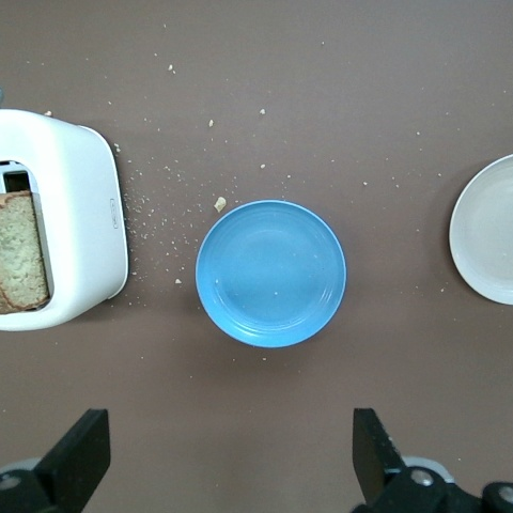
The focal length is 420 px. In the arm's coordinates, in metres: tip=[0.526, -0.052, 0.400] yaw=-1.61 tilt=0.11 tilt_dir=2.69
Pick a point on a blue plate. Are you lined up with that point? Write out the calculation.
Blue plate: pixel (270, 264)
Where the gripper would land: (264, 251)
Offset right in the picture ~ 0.008 m
Offset up in the picture ~ -0.019 m
Picture right, in the arm's axes = (cos(yaw), sin(yaw)) = (cos(-1.61), sin(-1.61)) = (-0.039, -0.999)
Picture up, in the arm's axes = (-sin(yaw), cos(yaw)) = (0.999, -0.039)
Move = offset right * picture right + offset up * picture up = 0.008 * (-0.039, -0.999) + (-0.019) * (0.999, -0.039) = (-0.019, -0.007) m
New position = tip + move = (0.526, -0.052) + (-0.019, -0.007) = (0.507, -0.059) m
Distance to move = sqrt((-0.019)**2 + (-0.007)**2) = 0.02025 m
Lined up (within 0.02 m)? 0.02025 >= 0.02, so no
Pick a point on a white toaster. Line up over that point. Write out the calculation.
White toaster: pixel (0, 150)
Where the gripper would land: (264, 251)
Offset right in the picture ~ -0.247 m
Offset up in the picture ~ 0.128 m
Picture right, in the arm's axes = (cos(yaw), sin(yaw)) = (cos(-1.61), sin(-1.61)) = (-0.039, -0.999)
Picture up, in the arm's axes = (-sin(yaw), cos(yaw)) = (0.999, -0.039)
Move = offset right * picture right + offset up * picture up = -0.247 * (-0.039, -0.999) + 0.128 * (0.999, -0.039) = (0.138, 0.242) m
New position = tip + move = (0.526, -0.052) + (0.138, 0.242) = (0.664, 0.190) m
Distance to move = sqrt(0.138**2 + 0.242**2) = 0.279 m
Lined up before the move (within 0.02 m)? 0.279 >= 0.02, so no
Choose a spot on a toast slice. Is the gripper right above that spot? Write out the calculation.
Toast slice: pixel (4, 250)
Where the gripper would land: (264, 251)
Offset right in the picture ~ -0.222 m
Offset up in the picture ~ 0.038 m
Picture right, in the arm's axes = (cos(yaw), sin(yaw)) = (cos(-1.61), sin(-1.61)) = (-0.039, -0.999)
Picture up, in the arm's axes = (-sin(yaw), cos(yaw)) = (0.999, -0.039)
Move = offset right * picture right + offset up * picture up = -0.222 * (-0.039, -0.999) + 0.038 * (0.999, -0.039) = (0.047, 0.220) m
New position = tip + move = (0.526, -0.052) + (0.047, 0.220) = (0.573, 0.168) m
Distance to move = sqrt(0.047**2 + 0.220**2) = 0.225 m
Lined up (within 0.02 m)? 0.225 >= 0.02, so no
